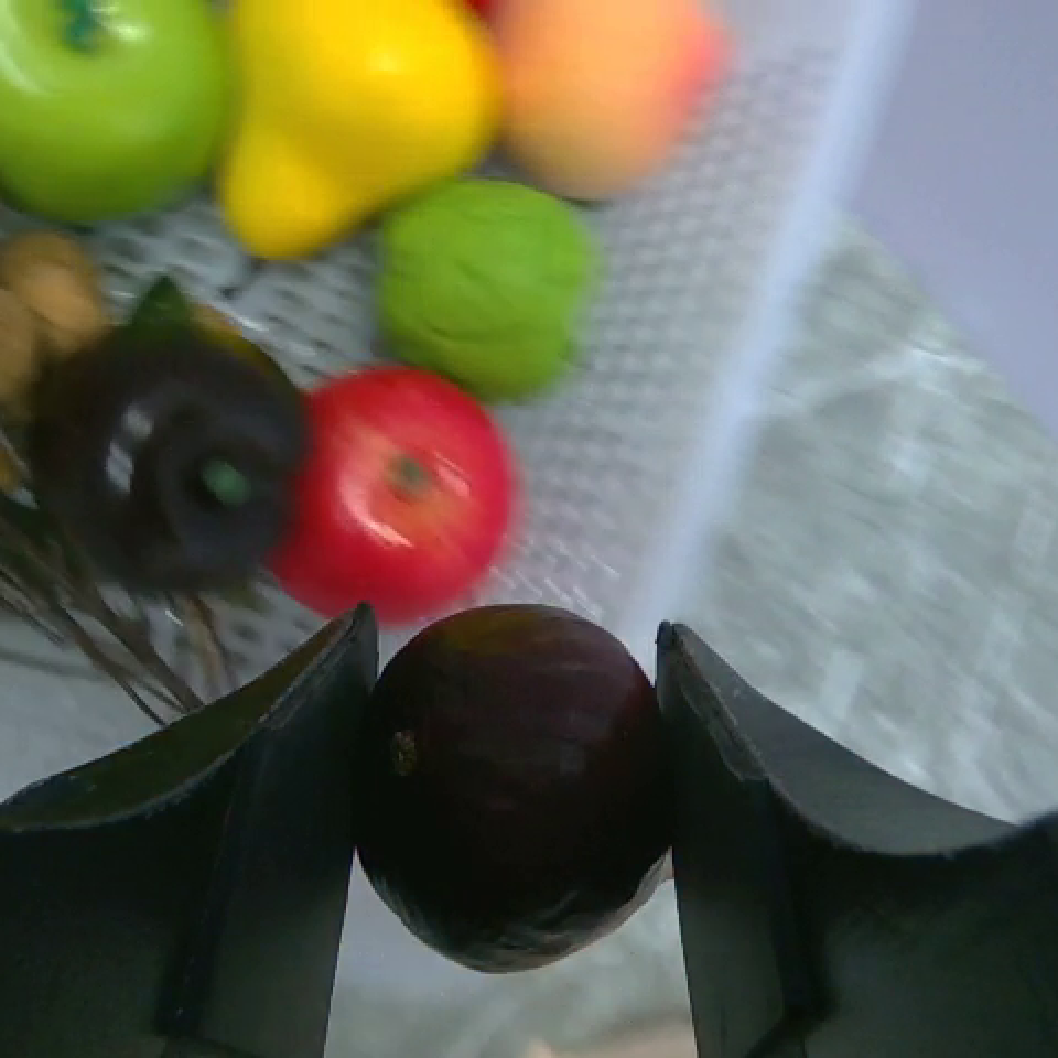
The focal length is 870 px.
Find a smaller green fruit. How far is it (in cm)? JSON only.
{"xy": [488, 283], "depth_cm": 24.6}
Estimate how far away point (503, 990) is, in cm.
33.1
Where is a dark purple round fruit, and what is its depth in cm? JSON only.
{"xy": [510, 816], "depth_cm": 11.1}
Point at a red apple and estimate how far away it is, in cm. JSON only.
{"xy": [393, 492], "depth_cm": 22.4}
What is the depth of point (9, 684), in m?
0.257
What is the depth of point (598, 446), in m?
0.269
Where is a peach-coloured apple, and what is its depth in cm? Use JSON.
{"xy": [596, 89], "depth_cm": 25.7}
